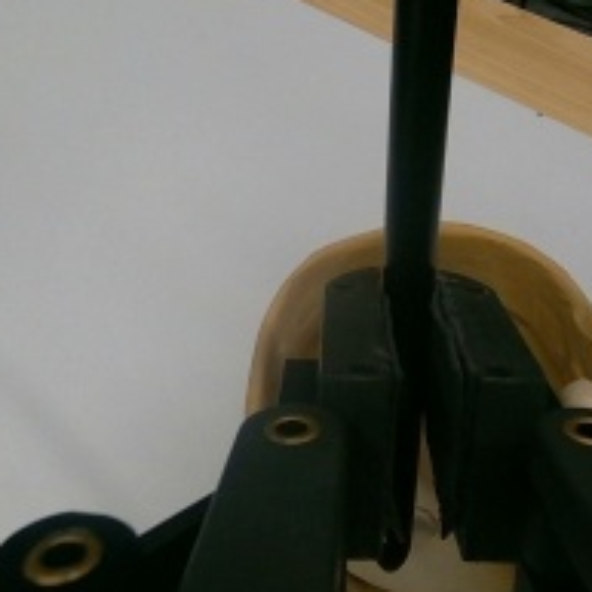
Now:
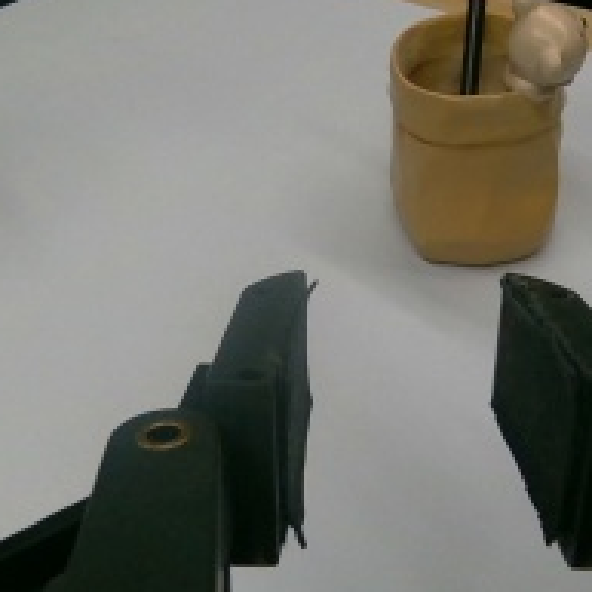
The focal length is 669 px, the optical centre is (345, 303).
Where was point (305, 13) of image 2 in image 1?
[184, 27]
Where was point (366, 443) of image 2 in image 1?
out of view
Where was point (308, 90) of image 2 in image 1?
[165, 195]
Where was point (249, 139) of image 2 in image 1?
[52, 305]
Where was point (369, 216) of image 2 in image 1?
hidden
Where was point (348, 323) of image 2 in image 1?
out of view
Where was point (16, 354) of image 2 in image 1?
out of view
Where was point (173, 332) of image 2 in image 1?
out of view
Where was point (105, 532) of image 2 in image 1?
on the gripper
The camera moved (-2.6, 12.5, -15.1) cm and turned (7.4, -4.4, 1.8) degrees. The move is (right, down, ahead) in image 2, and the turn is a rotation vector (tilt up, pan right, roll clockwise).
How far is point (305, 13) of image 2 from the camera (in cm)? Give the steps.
In image 1: (184, 27)
Lens distortion: small
Corrected for the turn = (184, 27) rotated by (-7.4, 4.4, -1.8) degrees = (236, 131)
Shift in y = 131 - 13 = 118 px
Pixels from centre = 131 - 303 = -172 px
Depth = (focal length * move down - pixels from centre * move ahead) / shift = (669 * 12.5 - (-172) * (-15.1)) / 118 = (8362.5 - 2597.2) / 118 = 5765.3 / 118 = 48.9 cm
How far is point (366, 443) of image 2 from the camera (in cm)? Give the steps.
In image 1: out of view, so can't triangulate
Depth by eye: about 23.2 cm
